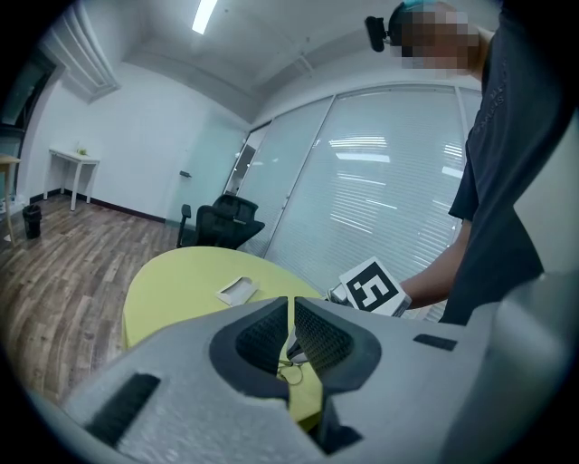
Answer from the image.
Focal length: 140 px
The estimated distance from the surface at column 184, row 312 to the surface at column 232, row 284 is 7.7 in.
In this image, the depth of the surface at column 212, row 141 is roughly 82.3 in.
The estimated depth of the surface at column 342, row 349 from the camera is 2.1 in.
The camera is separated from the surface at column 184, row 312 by 10.6 in.
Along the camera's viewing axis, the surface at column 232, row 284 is 17.9 in out.
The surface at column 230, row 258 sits 26.1 in from the camera.
